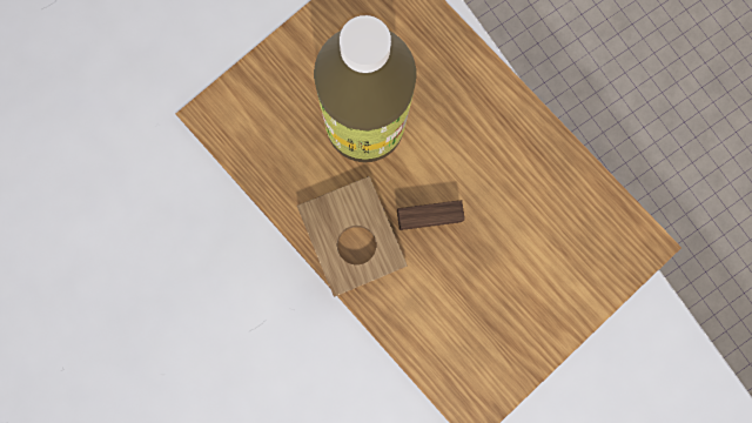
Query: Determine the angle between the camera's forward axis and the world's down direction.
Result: ~7°
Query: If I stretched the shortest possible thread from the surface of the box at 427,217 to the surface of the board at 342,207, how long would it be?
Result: ~0.6 cm
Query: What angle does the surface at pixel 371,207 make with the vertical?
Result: ~90°
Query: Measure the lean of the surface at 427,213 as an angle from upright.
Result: ~90°
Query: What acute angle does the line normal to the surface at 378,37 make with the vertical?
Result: ~0°
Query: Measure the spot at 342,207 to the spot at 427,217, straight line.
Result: ~7.1 cm
